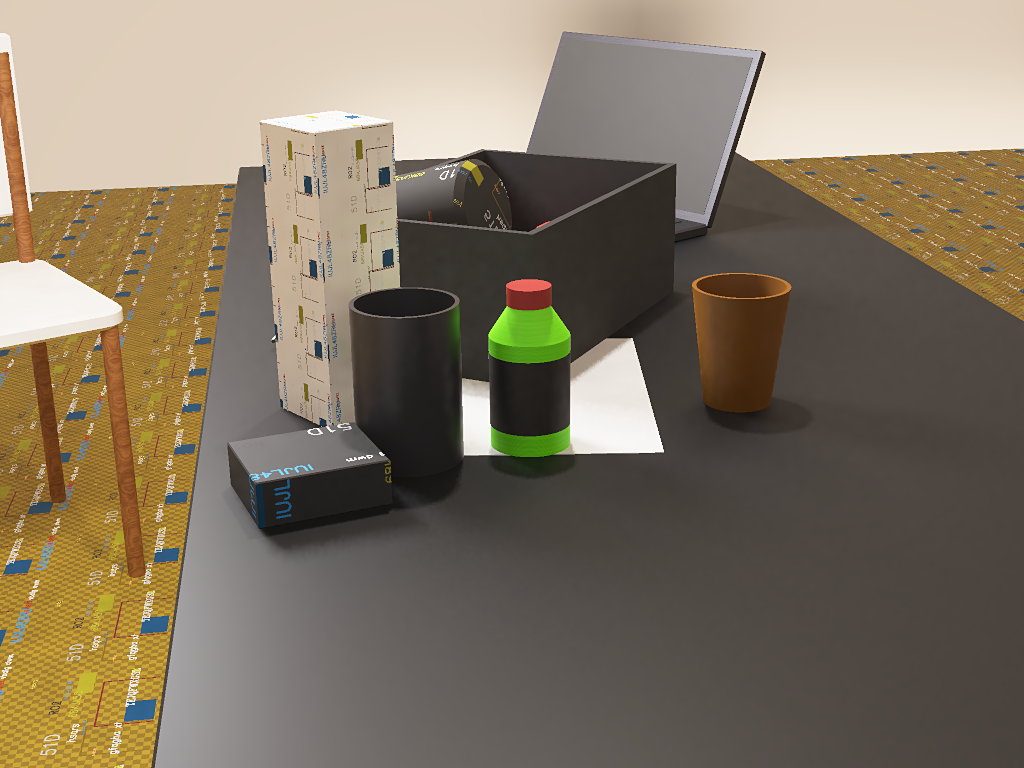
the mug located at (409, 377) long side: 128 mm.
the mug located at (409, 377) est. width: 70 mm.
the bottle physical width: 54 mm.
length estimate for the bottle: 118 mm.
